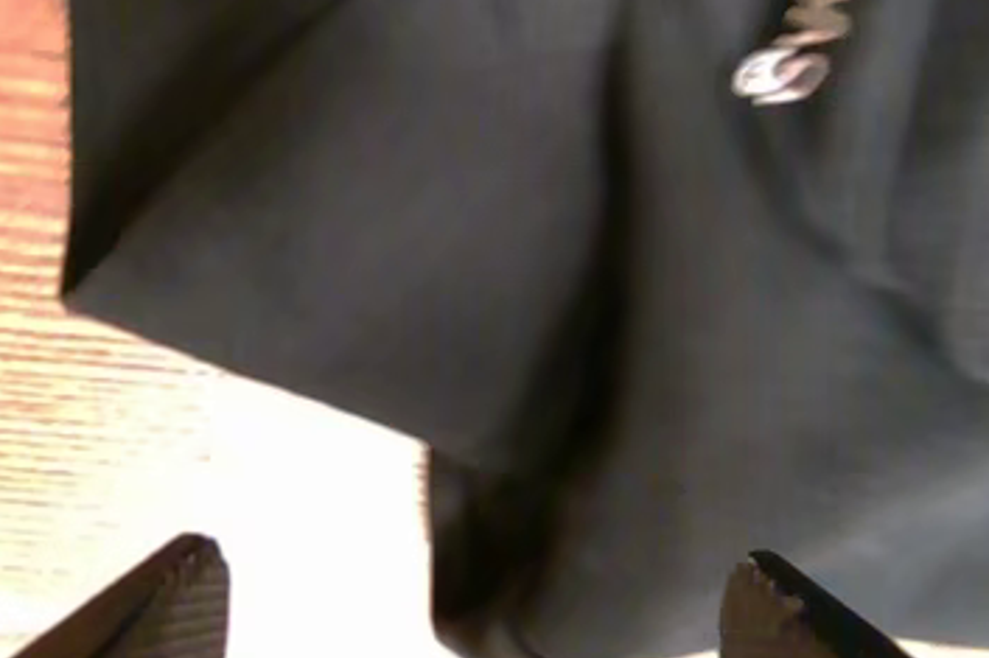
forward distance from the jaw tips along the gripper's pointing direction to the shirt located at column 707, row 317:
68mm
